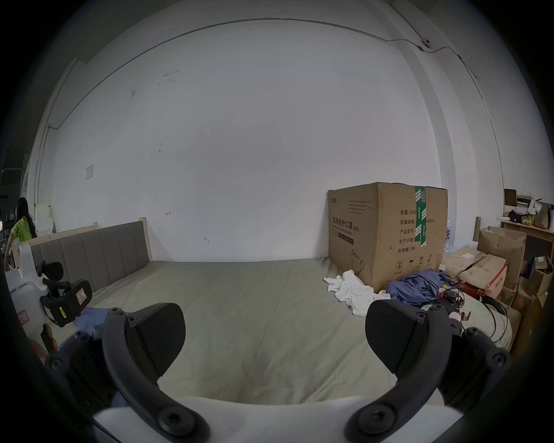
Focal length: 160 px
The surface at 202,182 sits 1109 millimeters from the camera.
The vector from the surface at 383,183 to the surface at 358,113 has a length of 952 millimeters.
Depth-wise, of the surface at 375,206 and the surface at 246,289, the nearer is the surface at 375,206.
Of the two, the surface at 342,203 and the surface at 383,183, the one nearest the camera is the surface at 383,183.
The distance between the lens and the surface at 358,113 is 1055 millimeters.
